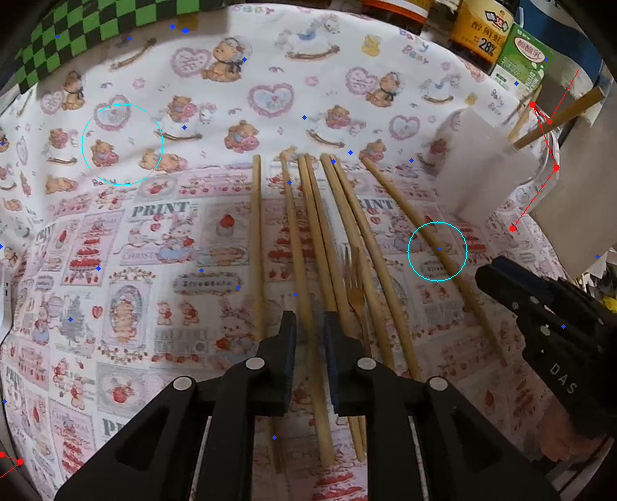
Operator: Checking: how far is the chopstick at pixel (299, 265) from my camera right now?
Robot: around 15.1 cm
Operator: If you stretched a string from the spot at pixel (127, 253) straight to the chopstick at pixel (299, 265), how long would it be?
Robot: around 12.9 cm
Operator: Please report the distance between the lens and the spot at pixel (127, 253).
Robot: around 13.7 cm
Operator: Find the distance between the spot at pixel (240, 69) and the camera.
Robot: around 12.5 cm
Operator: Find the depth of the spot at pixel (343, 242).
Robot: around 16.8 cm
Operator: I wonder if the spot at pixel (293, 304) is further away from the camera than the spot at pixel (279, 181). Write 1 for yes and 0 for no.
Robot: 0
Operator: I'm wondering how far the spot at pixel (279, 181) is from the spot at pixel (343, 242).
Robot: around 7.9 cm
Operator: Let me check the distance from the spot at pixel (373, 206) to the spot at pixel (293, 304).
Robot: around 11.2 cm
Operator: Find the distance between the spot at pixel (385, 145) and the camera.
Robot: around 21.6 cm
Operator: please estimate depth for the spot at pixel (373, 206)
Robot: around 19.5 cm
